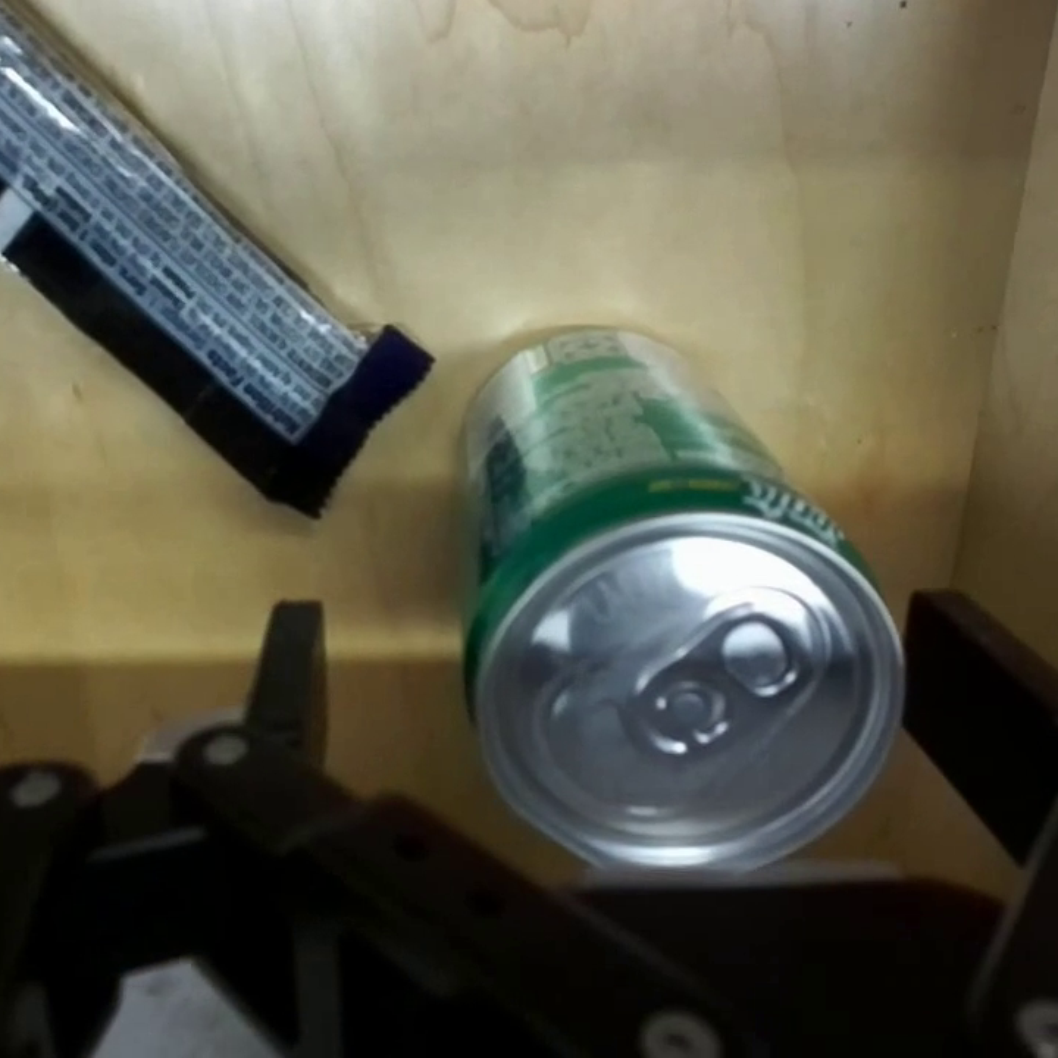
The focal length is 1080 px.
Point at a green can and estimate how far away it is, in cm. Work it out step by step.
Location: (679, 659)
Opposite edges: (472, 599), (880, 599)
Apparent size = 880 - 472 = 408 px
Actual size ≈ 5.2 cm
Distance = focal length * actual size / apparent size = 1080 * 5.2 / 408 = 13.8 cm
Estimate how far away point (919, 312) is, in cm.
22.1
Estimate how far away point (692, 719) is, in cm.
14.2
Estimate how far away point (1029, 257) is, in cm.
21.1
